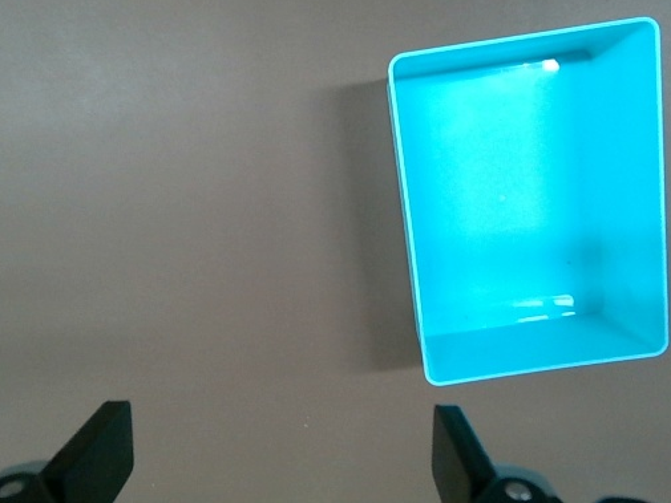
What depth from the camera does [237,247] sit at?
59.6 centimetres

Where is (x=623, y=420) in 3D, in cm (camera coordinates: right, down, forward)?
(35.5, 20.7, 64.7)

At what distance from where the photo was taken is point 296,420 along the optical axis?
64.3 cm

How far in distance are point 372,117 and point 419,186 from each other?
94mm

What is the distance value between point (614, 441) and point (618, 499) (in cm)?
64.6

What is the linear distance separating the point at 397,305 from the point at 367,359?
2.97 inches

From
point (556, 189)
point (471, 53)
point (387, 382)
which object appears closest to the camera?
point (471, 53)

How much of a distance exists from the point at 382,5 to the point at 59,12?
35.2 cm

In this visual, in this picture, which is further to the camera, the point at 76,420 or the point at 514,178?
the point at 76,420

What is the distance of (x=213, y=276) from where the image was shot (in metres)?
0.603

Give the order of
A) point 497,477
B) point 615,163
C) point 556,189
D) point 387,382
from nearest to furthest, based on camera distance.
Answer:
point 497,477
point 615,163
point 556,189
point 387,382

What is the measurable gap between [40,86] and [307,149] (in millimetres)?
307

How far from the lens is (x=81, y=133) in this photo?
0.566 m

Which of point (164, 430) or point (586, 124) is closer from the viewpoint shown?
point (586, 124)

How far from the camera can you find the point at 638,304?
0.558m

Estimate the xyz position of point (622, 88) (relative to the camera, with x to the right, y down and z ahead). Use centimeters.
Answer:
(28.9, -16.5, 51.4)

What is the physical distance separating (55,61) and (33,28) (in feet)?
0.135

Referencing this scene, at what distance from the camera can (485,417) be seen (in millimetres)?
644

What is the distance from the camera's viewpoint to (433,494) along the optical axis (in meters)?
0.666

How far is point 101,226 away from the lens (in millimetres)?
589

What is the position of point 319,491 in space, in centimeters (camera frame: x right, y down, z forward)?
(-2.1, 30.5, 66.4)

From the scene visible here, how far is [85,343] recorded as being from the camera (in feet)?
2.028

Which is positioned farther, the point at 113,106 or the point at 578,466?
the point at 578,466
